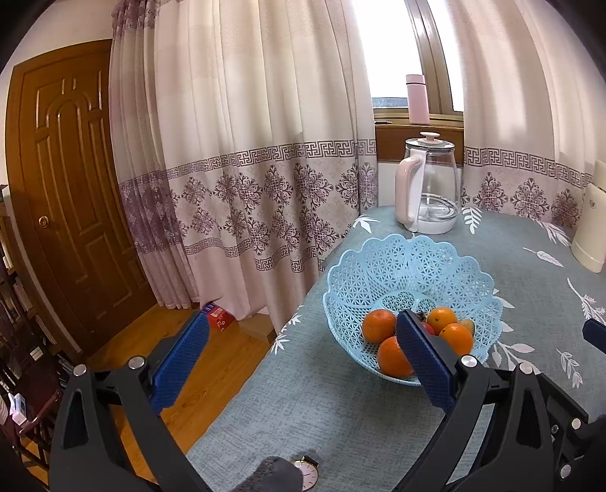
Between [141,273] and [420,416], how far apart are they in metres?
1.762

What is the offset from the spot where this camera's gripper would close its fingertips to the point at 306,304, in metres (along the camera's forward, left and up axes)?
(0.184, -0.008, -0.042)

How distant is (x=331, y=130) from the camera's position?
1.980ft

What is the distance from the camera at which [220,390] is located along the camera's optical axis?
876 millimetres

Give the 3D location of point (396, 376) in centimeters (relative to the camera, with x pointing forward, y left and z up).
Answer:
(16.5, -8.1, -10.9)

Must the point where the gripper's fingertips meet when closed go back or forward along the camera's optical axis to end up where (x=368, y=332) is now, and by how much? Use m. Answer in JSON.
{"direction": "forward", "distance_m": 0.099}

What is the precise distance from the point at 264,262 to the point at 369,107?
25.65 inches

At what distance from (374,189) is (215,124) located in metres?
0.655

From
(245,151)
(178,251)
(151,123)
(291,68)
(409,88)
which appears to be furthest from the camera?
(178,251)

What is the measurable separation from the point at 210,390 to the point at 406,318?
43.33 inches

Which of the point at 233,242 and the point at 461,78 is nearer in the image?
the point at 461,78

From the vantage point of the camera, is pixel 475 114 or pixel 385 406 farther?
pixel 475 114

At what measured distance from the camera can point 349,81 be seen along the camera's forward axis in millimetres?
533

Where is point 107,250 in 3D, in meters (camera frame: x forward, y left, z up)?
(1.158, 1.282, -0.015)

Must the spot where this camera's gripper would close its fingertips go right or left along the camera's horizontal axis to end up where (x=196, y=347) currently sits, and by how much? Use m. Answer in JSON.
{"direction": "left", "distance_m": 0.048}

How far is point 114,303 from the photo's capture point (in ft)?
3.990

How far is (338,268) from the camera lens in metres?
0.283

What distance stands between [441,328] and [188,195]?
112.6 centimetres

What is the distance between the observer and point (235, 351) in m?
1.084

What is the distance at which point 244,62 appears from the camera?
1.889ft

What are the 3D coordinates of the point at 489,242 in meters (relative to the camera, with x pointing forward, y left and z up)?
(0.365, -0.390, 0.011)

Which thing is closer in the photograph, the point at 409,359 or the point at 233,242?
the point at 409,359

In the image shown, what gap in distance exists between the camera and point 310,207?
0.753m

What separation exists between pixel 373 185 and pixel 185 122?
2.784ft

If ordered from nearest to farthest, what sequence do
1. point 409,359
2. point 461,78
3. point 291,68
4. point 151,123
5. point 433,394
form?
1. point 433,394
2. point 409,359
3. point 461,78
4. point 291,68
5. point 151,123

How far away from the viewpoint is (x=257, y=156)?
2.383 feet

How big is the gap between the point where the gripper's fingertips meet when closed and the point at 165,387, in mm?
85
